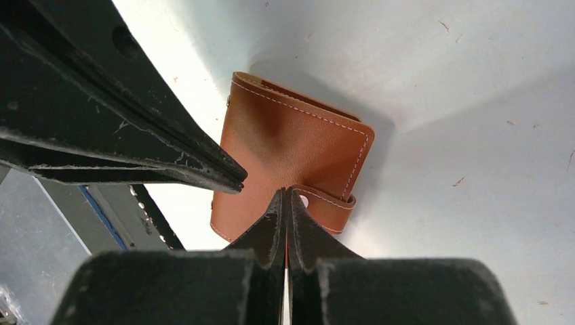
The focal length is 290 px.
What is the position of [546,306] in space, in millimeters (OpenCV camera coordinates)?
(128, 72, 144)

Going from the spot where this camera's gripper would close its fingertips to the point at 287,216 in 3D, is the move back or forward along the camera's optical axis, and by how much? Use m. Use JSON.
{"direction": "back", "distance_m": 0.044}

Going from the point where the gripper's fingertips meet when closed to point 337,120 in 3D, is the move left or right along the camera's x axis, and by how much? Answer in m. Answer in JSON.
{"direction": "right", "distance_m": 0.023}

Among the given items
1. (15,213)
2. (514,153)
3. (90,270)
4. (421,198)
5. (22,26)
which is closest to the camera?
(90,270)

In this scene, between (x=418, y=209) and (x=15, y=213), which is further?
(x=15, y=213)

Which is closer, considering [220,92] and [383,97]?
[383,97]

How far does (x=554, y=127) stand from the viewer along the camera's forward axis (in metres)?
0.116

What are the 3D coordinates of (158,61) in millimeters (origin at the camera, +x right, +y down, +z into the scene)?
(-82, -63, 182)

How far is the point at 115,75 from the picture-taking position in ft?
0.270

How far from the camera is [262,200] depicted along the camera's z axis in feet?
0.553

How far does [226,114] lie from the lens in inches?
6.27

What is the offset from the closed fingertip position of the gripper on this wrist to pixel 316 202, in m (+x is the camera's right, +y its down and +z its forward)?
(0.015, 0.004, 0.003)

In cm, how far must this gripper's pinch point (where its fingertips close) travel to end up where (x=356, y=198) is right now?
4.1

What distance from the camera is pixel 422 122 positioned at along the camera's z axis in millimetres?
135

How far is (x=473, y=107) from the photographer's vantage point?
4.91 inches

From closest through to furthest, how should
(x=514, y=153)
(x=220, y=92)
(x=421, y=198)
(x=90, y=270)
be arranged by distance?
(x=90, y=270) → (x=514, y=153) → (x=421, y=198) → (x=220, y=92)

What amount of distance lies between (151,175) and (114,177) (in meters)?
0.015

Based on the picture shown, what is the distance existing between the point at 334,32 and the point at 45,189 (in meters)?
0.320

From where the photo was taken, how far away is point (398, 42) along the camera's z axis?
0.126m

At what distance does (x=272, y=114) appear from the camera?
0.482ft

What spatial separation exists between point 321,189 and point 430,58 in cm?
7.8

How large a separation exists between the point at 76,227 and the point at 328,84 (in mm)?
300

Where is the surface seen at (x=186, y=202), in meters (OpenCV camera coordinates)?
(-0.079, 0.030, 0.222)

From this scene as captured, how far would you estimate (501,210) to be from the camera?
13.6cm

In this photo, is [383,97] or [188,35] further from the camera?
[188,35]

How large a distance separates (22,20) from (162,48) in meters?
0.123

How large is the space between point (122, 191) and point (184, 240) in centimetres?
6.8
